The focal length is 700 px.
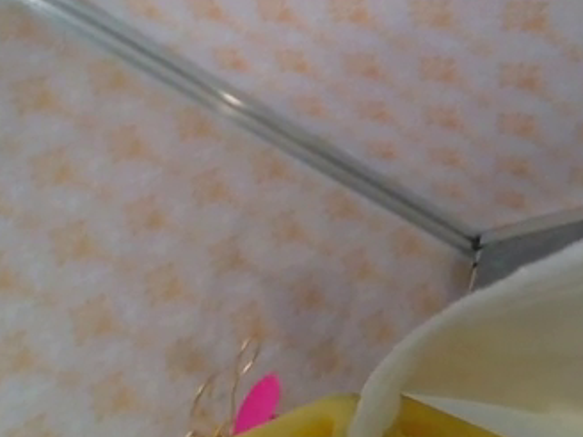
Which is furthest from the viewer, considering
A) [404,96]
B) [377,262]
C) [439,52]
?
[377,262]

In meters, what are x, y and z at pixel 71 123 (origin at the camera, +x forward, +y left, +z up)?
(0.888, 0.270, 0.119)

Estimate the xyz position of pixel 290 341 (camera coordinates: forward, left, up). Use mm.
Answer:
(961, -1, -166)

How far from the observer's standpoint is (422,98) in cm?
82.1

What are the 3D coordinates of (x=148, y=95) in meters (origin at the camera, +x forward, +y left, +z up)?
(0.934, 0.187, 0.164)

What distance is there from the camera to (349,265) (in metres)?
1.021

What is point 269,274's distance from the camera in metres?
0.965

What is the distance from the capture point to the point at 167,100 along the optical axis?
0.943 meters

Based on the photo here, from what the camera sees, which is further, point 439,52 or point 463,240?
point 463,240

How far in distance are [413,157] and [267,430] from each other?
35.32 inches

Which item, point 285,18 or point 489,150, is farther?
point 489,150

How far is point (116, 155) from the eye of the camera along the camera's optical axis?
90.4cm

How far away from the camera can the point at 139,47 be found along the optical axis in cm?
91.9

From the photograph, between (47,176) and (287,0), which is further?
(47,176)

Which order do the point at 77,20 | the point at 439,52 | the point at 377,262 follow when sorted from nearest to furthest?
1. the point at 439,52
2. the point at 77,20
3. the point at 377,262

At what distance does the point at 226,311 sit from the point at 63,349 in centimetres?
20.0

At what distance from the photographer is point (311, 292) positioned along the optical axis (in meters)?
0.988

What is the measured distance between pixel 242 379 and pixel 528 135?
1.562 ft

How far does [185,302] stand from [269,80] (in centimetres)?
30.4

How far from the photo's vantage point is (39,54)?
2.900 ft

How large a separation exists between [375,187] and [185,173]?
282 millimetres

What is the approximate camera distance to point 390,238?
1.058m

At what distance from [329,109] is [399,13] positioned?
0.780 ft
